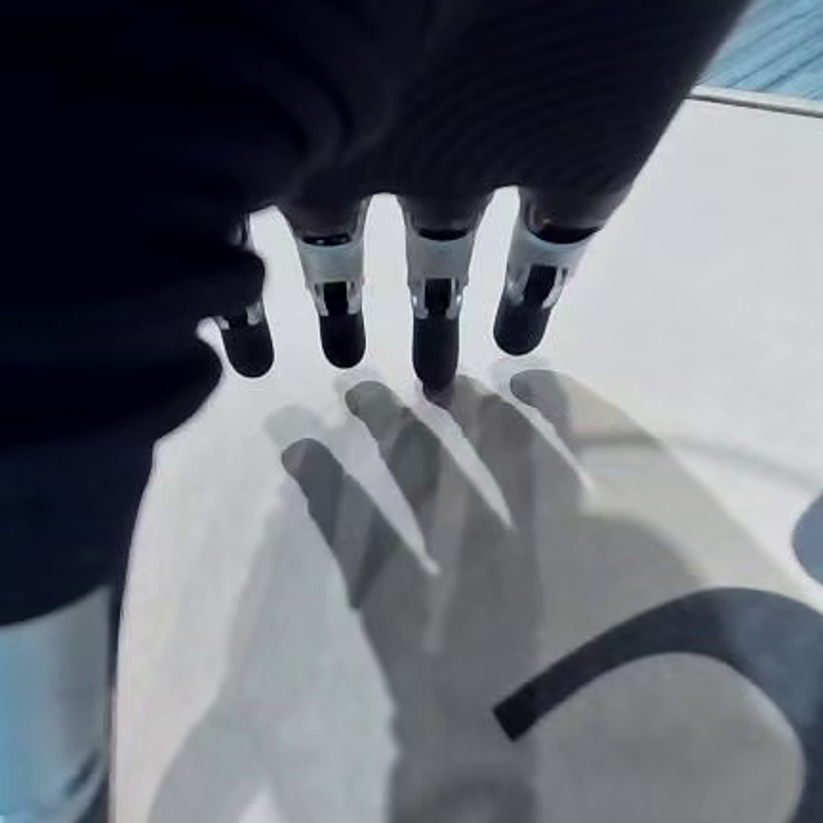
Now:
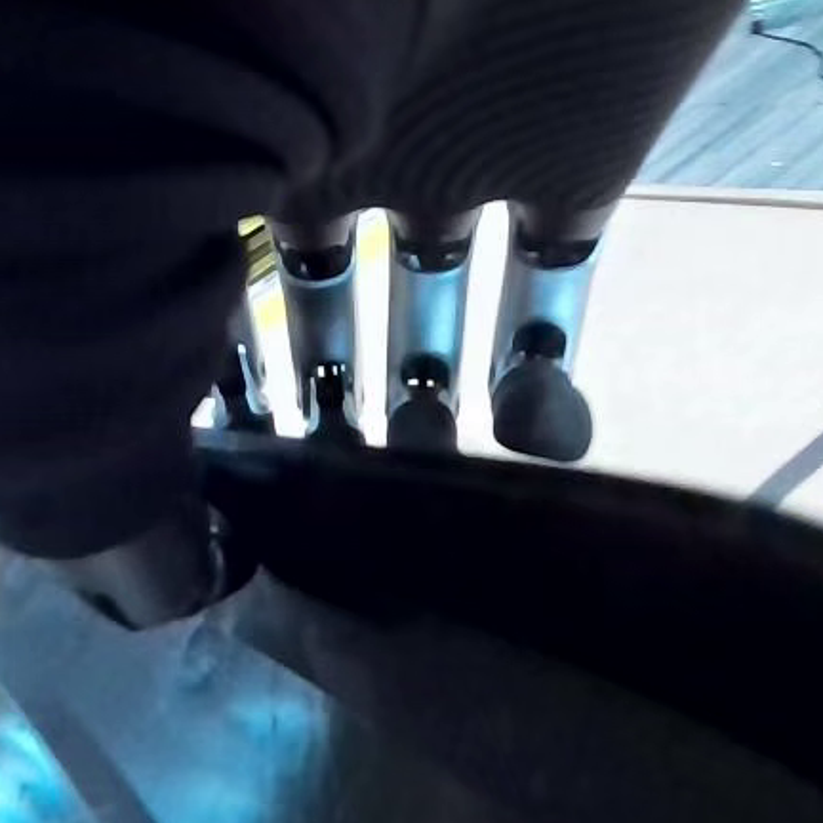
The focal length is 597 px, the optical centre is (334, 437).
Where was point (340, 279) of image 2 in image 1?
on the gripper
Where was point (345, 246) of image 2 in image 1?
on the gripper
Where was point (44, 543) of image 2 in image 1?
on the gripper
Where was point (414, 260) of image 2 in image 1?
on the gripper
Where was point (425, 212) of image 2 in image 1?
on the gripper
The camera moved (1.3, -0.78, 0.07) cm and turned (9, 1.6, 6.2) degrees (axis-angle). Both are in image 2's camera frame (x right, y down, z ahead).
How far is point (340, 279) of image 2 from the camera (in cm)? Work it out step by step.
Same point in image 1: it moves with the camera, so can't triangulate
Depth ≈ 11.9 cm
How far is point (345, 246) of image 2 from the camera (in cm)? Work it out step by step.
Same point in image 1: it moves with the camera, so can't triangulate
Depth ≈ 11.4 cm
